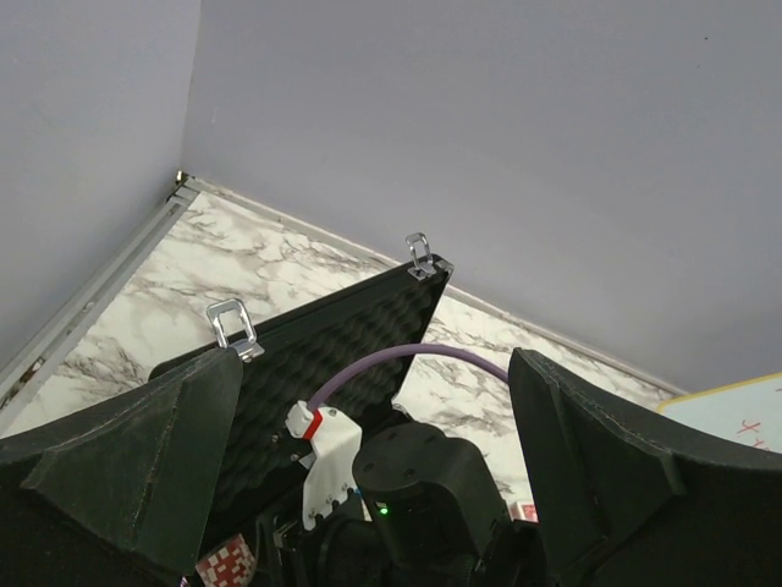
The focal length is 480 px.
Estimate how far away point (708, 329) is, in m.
0.861
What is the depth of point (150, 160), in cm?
65.7
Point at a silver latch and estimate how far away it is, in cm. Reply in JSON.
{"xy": [248, 347], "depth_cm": 30.4}
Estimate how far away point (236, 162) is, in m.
0.763
